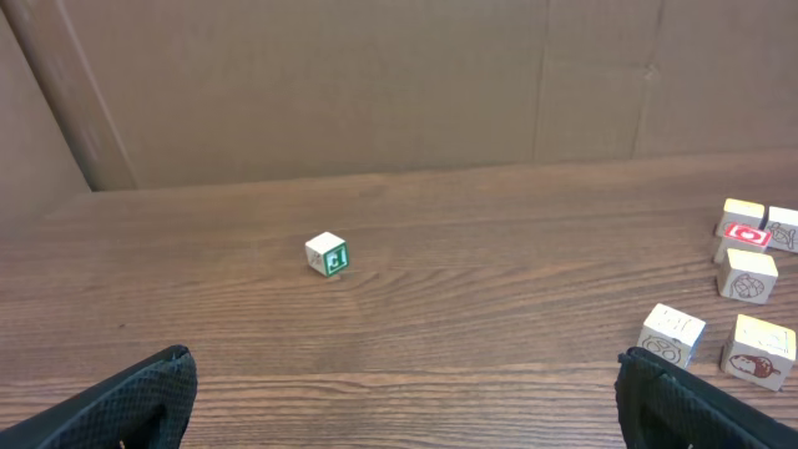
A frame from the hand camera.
Q: If you stuck a marker halfway between the animal block at (326, 248) and the small wooden block at (749, 273), which side of the marker would the animal block at (326, 248) be on, right or left? Format: JSON
A: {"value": "left"}
Q: With only rightward moves allowed in the camera's view, which of the animal block at (326, 248) or the small wooden block at (749, 273) should be moved to close the gap between them? Format: JSON
A: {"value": "the animal block"}
